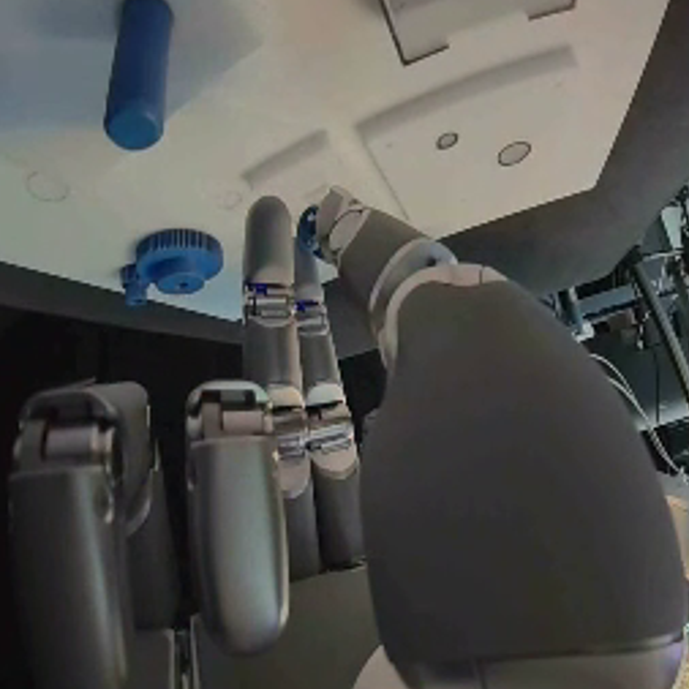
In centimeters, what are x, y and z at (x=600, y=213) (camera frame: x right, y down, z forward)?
(26.8, -11.3, 31.7)

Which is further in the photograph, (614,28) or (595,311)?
(595,311)

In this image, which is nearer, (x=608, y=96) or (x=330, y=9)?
(x=330, y=9)

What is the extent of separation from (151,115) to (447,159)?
165 mm

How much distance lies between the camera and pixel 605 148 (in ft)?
0.67

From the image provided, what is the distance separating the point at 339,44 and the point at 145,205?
0.13m

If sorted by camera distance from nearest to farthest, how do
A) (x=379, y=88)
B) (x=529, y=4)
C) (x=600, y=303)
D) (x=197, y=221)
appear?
1. (x=529, y=4)
2. (x=379, y=88)
3. (x=197, y=221)
4. (x=600, y=303)

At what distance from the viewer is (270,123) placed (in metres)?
0.16

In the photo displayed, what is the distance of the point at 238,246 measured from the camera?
25.9cm

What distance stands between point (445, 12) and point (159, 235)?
0.19 metres

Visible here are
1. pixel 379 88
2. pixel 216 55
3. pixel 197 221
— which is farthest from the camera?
pixel 197 221

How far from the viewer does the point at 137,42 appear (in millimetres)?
82

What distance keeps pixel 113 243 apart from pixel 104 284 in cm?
5.9

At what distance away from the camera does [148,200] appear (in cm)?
18.7

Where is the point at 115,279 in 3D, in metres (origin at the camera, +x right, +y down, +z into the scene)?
(-0.178, -0.041, 0.252)

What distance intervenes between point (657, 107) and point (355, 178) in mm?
214

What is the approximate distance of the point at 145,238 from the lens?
0.22 m

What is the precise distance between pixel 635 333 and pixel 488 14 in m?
1.49

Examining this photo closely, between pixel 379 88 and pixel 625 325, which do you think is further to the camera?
pixel 625 325

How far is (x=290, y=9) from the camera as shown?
4.34 inches

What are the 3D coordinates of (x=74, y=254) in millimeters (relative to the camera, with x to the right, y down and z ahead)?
(-184, -49, 209)

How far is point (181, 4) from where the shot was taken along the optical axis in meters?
0.10

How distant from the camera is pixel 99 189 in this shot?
16.5 cm
